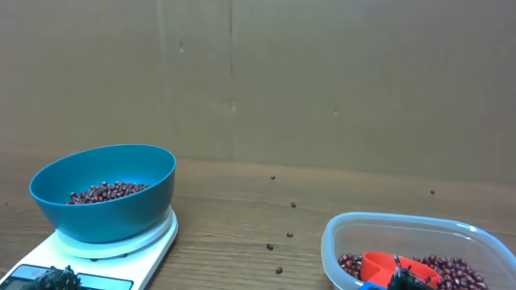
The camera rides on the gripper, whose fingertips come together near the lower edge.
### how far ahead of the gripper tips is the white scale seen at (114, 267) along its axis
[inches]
Approximately 7.6in.

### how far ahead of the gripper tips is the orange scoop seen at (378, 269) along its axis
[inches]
Approximately 5.4in.

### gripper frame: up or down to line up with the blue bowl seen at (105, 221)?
Down.

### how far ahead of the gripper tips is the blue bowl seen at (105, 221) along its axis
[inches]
Approximately 7.8in.

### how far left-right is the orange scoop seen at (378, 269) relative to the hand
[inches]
Right by 4.8in.

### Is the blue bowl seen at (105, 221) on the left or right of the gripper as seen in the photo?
Left.

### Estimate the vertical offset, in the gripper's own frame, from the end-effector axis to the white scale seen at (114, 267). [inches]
Down by 6.4in.

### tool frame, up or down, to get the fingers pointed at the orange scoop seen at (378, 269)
Down.

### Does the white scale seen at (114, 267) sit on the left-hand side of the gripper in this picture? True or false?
True.

